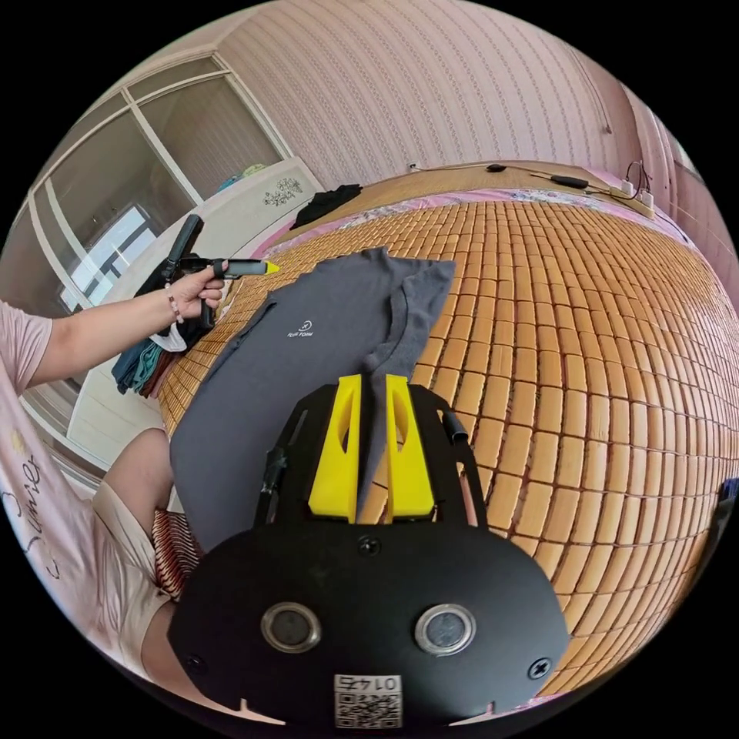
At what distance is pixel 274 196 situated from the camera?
115.6 cm

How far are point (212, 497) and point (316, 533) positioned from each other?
0.30 meters

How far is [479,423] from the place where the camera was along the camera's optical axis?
0.16 m

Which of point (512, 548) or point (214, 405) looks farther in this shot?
point (214, 405)

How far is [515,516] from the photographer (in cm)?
11.3

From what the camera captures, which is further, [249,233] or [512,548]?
[249,233]

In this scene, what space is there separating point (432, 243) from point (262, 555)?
18.15 inches

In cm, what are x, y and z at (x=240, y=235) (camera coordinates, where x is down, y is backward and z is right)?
(-92.0, -107.6, -85.7)

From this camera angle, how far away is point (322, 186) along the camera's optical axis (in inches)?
55.03

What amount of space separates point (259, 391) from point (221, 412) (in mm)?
96

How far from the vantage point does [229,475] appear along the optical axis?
23.3cm

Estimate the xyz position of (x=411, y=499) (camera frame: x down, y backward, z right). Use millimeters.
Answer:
(37, -59, 12)

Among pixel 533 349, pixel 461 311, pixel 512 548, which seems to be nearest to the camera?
pixel 512 548

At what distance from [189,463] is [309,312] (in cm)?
35.7

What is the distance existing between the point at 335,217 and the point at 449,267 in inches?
35.68

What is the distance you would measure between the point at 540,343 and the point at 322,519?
230 mm

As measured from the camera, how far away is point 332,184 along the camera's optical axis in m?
1.36

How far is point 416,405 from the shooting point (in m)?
0.09

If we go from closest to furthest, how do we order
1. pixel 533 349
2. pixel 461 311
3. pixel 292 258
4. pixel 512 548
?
pixel 512 548 → pixel 533 349 → pixel 461 311 → pixel 292 258

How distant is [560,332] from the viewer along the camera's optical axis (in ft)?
0.56

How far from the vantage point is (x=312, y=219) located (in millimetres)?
1091

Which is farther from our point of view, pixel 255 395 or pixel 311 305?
pixel 311 305

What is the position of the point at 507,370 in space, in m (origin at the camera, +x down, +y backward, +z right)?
(-0.006, -0.175, 0.125)
